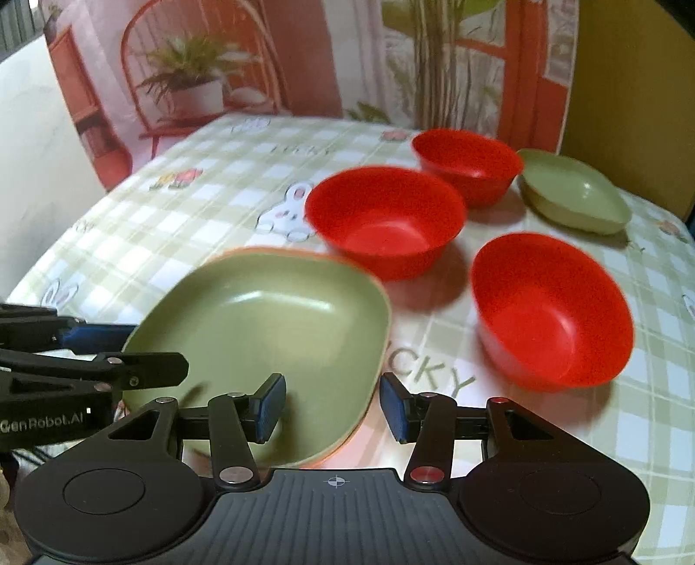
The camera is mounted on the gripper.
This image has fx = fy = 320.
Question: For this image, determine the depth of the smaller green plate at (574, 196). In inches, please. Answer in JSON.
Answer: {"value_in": 12.4}

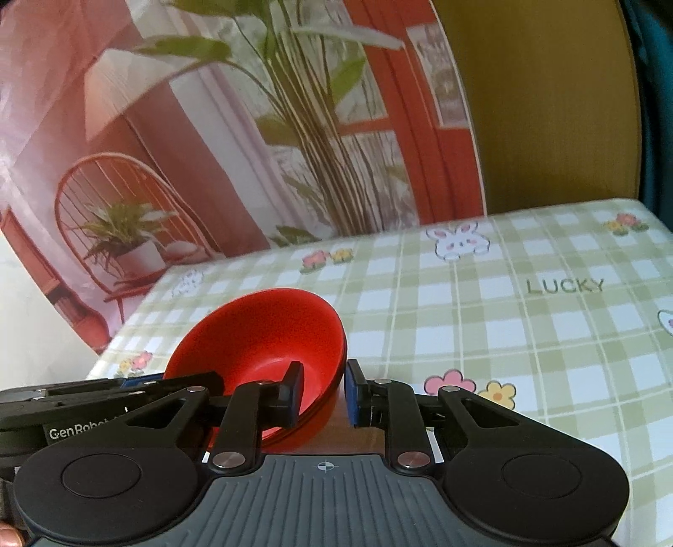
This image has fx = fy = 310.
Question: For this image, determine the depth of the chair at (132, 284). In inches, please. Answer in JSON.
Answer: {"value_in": 28.7}

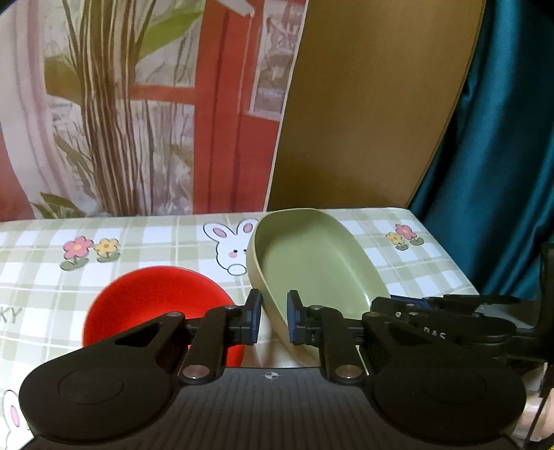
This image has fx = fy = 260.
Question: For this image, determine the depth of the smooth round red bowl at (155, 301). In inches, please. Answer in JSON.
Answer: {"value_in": 8.0}

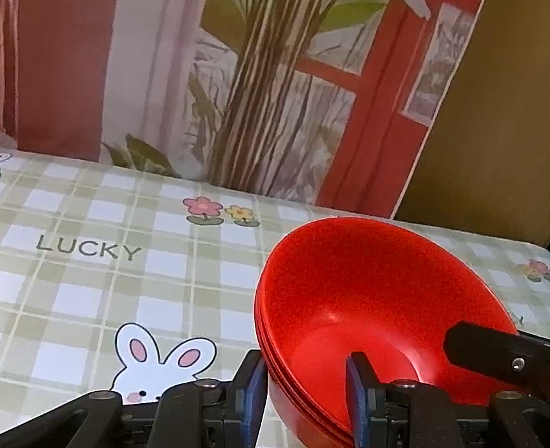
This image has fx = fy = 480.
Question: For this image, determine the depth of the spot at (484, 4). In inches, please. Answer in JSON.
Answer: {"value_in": 18.2}

